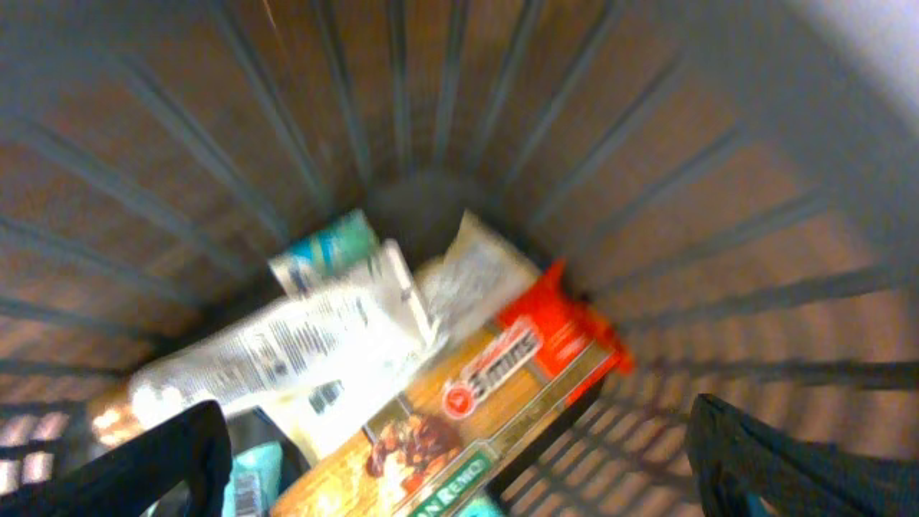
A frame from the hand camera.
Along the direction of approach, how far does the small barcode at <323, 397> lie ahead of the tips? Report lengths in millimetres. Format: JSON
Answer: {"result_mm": 178}
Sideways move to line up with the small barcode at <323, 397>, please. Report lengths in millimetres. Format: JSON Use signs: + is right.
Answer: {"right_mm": -96}
